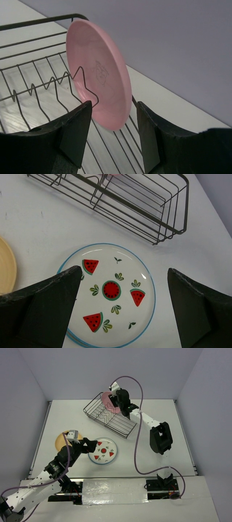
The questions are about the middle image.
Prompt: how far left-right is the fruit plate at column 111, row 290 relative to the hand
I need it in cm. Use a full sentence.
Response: To line the gripper up with the fruit plate at column 111, row 290, it needs to move 3.3 centimetres left.

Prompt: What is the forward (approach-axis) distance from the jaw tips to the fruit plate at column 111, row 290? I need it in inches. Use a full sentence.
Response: For the fingertips to be even with the fruit plate at column 111, row 290, the arm must advance 2.8 inches.

